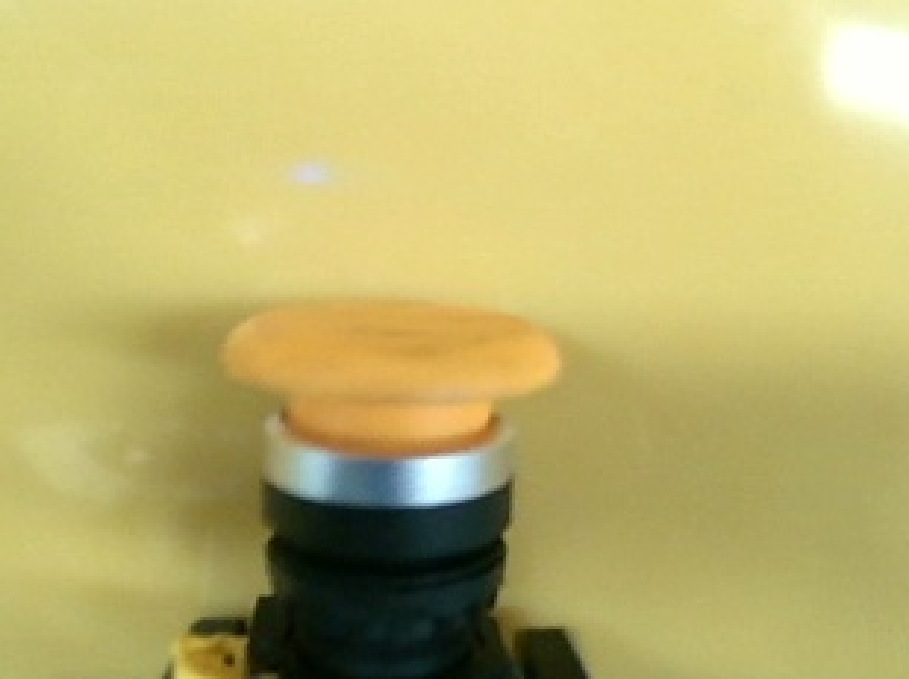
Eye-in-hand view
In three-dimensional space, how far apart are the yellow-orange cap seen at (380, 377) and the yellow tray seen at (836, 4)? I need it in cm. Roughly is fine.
8 cm
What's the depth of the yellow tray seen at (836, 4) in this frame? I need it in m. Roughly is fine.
Close to 0.15 m.
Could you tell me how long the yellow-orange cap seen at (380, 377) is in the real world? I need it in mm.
Somewhere around 40 mm.
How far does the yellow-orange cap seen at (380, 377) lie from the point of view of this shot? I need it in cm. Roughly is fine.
Roughly 13 cm.
